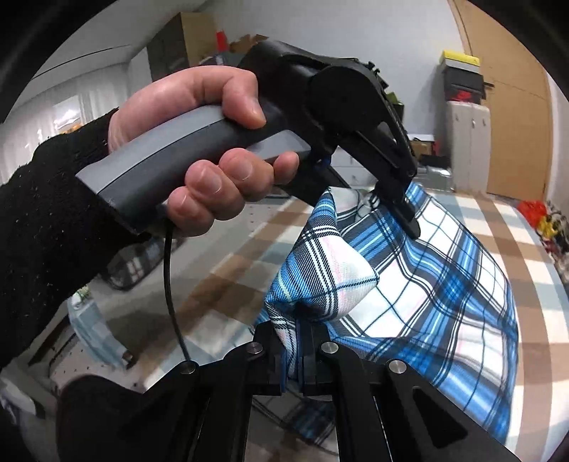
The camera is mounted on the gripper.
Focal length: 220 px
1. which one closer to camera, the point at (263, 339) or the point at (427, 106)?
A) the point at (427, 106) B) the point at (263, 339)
B
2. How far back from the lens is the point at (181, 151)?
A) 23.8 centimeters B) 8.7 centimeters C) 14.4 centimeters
B
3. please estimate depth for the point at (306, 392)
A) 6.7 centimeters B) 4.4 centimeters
A
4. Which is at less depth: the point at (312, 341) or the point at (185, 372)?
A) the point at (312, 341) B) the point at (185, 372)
B
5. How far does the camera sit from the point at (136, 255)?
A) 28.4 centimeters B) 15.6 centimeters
A
